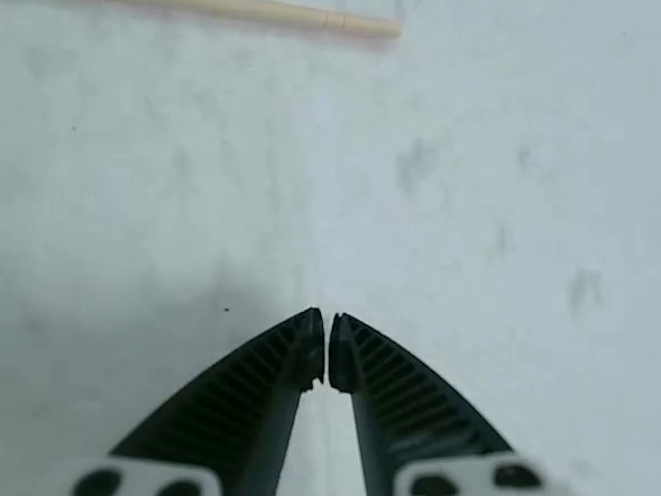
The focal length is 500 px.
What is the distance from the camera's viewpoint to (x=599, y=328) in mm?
180

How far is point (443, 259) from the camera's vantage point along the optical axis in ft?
0.542

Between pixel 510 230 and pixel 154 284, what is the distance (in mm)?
117

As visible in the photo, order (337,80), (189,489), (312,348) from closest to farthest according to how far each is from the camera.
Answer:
(189,489)
(312,348)
(337,80)

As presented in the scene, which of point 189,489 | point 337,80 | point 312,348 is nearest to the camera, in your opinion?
point 189,489

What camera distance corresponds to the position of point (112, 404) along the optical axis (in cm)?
13.1

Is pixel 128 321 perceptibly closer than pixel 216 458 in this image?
No

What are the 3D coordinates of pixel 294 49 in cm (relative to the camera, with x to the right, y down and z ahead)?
(-1.1, -6.2, 15.8)

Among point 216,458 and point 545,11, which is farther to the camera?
point 545,11

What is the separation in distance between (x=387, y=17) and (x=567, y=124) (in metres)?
0.079

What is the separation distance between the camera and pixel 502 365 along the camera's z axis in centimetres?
16.6

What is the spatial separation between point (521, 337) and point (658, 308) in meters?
0.064

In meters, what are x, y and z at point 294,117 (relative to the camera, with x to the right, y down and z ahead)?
(-0.011, -0.040, 0.156)

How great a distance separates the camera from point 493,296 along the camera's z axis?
0.554 feet

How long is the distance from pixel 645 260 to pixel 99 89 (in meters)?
0.197

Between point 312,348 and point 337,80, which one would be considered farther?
point 337,80

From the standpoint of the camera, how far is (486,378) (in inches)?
6.45

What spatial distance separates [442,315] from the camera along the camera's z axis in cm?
16.2

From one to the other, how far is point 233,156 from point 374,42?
2.47 inches

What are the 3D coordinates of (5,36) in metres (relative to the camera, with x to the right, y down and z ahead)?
(-0.085, -0.055, 0.133)

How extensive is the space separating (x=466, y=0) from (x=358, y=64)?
0.051 metres

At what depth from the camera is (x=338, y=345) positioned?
11.7cm

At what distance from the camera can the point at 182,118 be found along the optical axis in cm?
14.6
